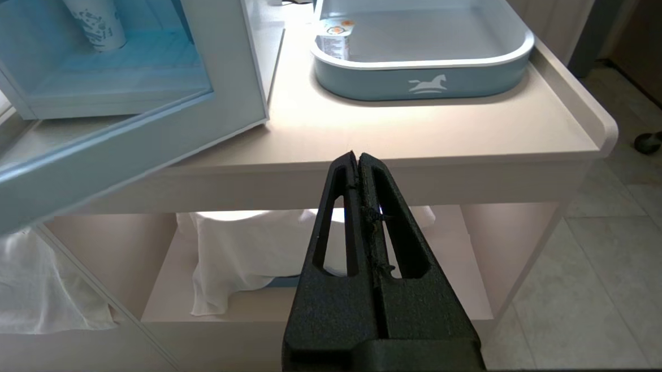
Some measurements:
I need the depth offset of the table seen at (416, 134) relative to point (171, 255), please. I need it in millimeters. Just about -480 mm.
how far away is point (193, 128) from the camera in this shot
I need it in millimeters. Close to 484 mm.
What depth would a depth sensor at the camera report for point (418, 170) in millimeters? 493 mm or so.
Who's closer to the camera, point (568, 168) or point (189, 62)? Point (568, 168) is closer to the camera.
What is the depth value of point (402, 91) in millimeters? Roughly 559 mm from the viewpoint.
